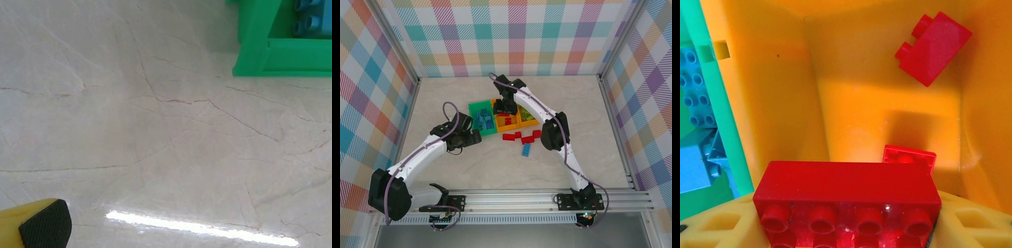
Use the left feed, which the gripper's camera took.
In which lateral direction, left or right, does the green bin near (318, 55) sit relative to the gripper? Looks like right.
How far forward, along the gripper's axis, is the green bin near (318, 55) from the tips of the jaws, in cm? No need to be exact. 9 cm or so.
